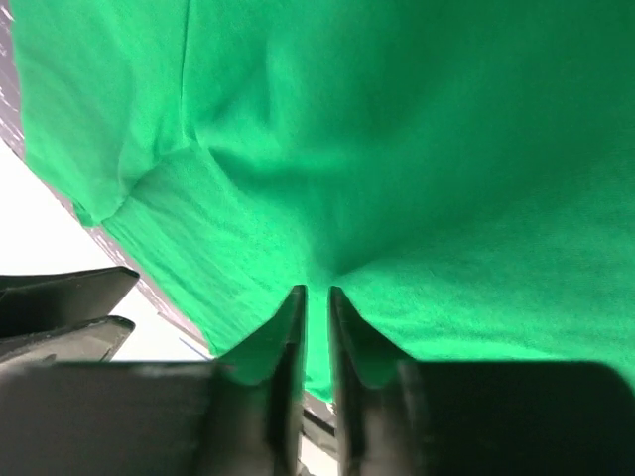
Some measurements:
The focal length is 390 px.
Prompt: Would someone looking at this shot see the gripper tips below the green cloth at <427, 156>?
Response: yes

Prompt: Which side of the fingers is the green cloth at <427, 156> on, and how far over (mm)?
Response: right: 29

